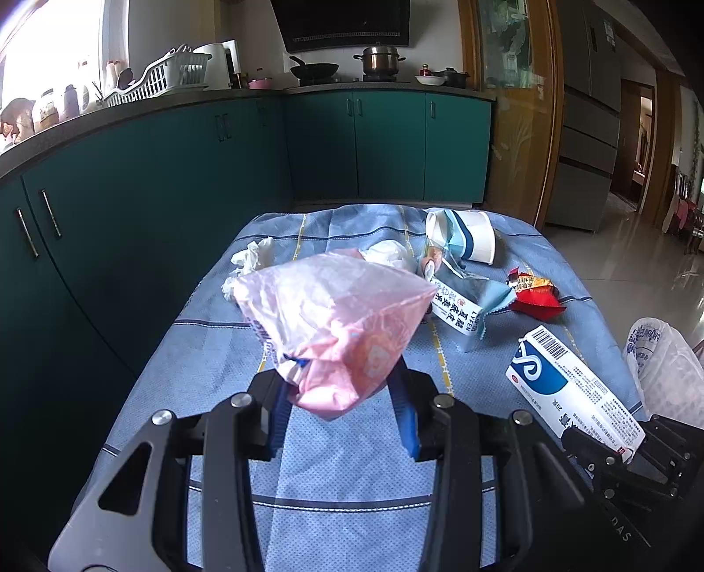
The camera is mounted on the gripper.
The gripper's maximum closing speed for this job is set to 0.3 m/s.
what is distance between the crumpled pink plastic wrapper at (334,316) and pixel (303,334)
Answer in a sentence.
In the real scene, the crumpled pink plastic wrapper at (334,316) and pixel (303,334) are separated by 0.011 meters, point to point.
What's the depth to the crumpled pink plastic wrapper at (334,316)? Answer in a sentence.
From the viewpoint of this photo, the crumpled pink plastic wrapper at (334,316) is 0.078 meters away.
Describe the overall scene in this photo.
A kitchen with dark green cabinets surrounds a table covered in a blue cloth. Crumpled wrappers, a cup and other packaging lie on the cloth. Black grippers reach in from the bottom and right, holding some of the packaging.
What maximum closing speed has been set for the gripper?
The gripper's maximum closing speed is set to 0.3 m/s.
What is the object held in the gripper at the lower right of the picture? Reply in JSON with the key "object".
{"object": "white and blue printed carton"}
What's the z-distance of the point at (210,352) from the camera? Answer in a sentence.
Looking through the camera, the point at (210,352) is about 0.235 meters away.
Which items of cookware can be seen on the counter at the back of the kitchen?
A black pan, a steel pot and a small dark pot
